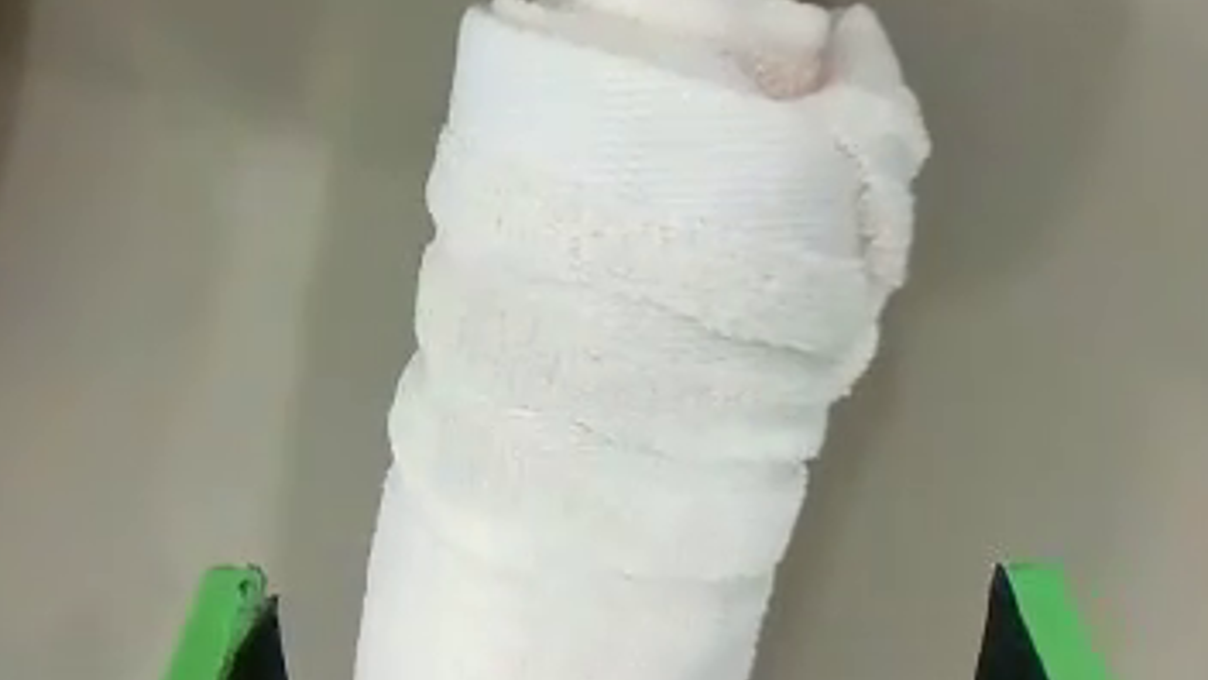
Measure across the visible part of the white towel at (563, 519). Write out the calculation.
Physical size ≈ 6.2 cm
Endpoints: (384, 489), (780, 557)
Apparent size = sqrt((780 - 384)^2 + (557 - 489)^2) = 402 px
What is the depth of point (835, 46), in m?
0.189
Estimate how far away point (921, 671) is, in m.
0.247
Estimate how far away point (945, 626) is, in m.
0.245
